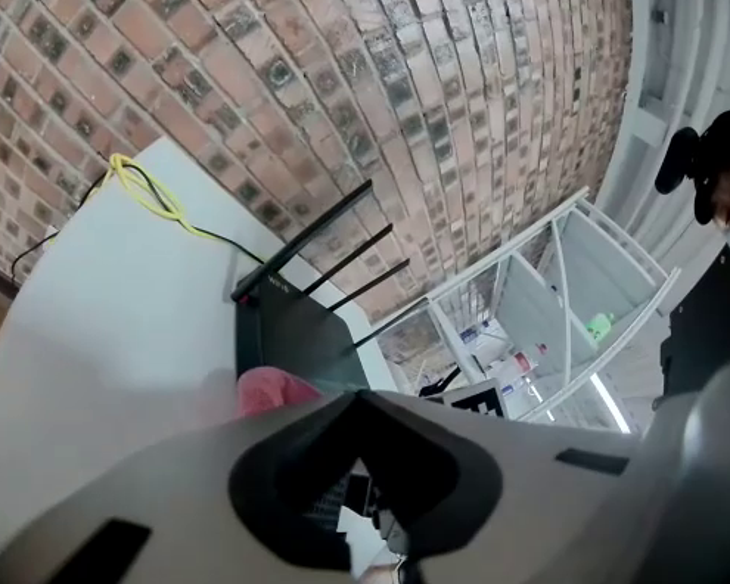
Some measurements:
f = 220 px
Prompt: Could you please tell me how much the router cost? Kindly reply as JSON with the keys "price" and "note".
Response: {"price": null, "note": "The price of the router can't be told from the photo."}

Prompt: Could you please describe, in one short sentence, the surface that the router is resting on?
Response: The router is resting on a plain white tabletop.

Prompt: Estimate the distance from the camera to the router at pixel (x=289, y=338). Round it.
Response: 10 in

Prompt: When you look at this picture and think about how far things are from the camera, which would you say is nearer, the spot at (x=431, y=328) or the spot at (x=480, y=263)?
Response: the spot at (x=480, y=263)

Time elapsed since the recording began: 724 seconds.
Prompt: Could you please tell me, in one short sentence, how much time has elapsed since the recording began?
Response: 724 seconds have elapsed since the recording began.

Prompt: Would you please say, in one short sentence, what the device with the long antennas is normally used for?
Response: It is a router, normally used to provide a wireless network connection.

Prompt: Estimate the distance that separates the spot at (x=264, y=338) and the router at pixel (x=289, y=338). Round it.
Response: 2 in

